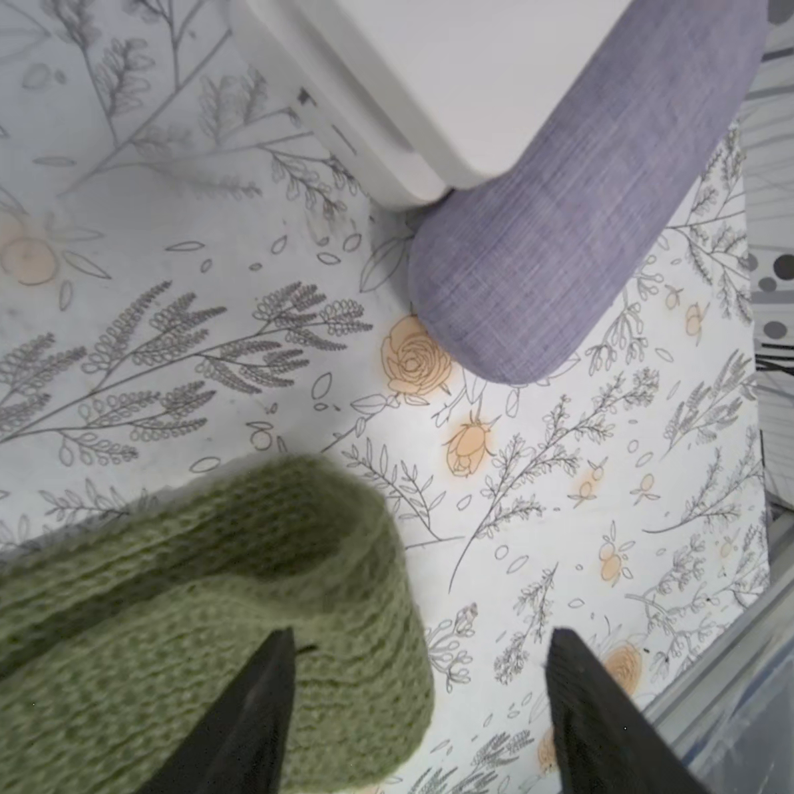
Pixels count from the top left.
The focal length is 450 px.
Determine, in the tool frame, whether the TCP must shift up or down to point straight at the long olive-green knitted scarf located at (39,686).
Down.

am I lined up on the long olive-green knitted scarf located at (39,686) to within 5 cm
No.

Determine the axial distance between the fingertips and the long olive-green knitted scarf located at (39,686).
0.3 in forward.

